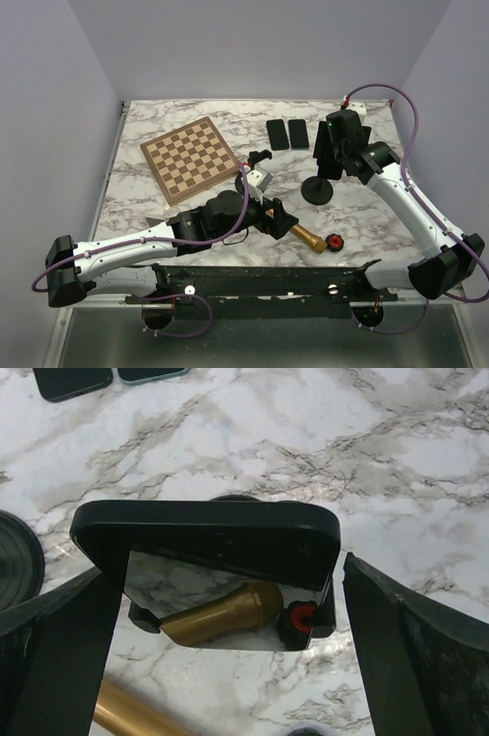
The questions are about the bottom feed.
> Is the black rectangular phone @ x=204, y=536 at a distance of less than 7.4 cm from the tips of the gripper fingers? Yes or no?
Yes.
